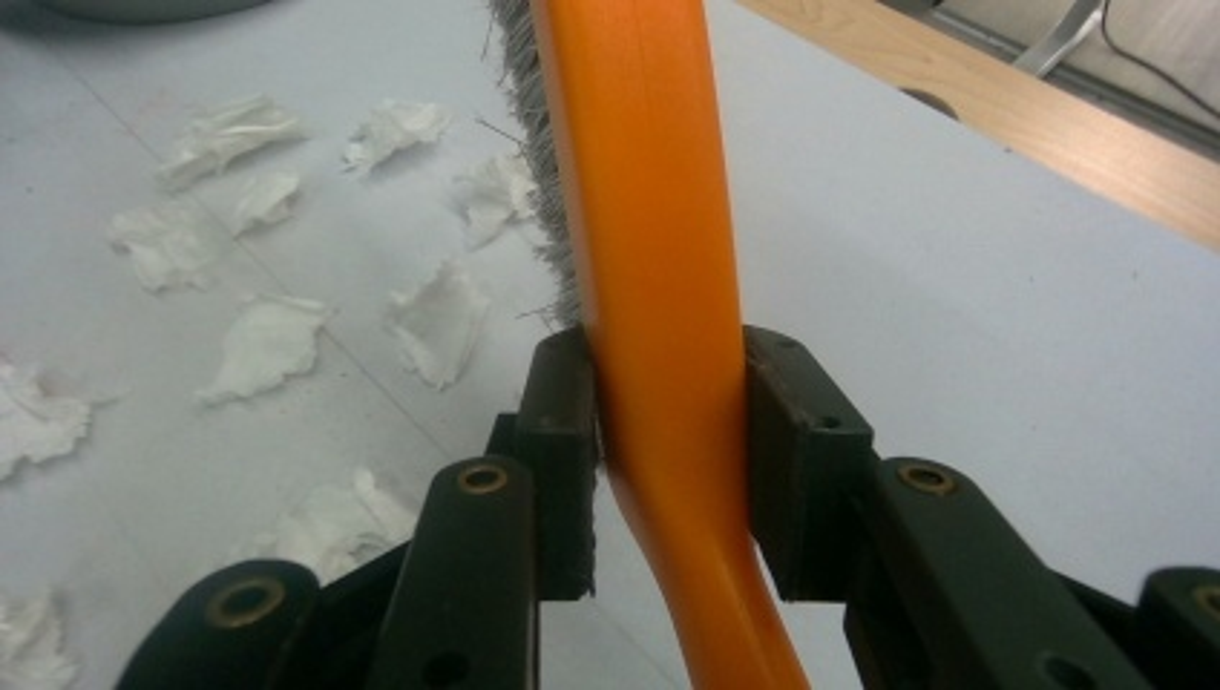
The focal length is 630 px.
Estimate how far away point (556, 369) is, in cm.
9.3
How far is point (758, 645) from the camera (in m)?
0.091
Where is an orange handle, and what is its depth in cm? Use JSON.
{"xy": [620, 47], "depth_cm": 8.0}
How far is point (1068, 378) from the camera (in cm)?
24.6
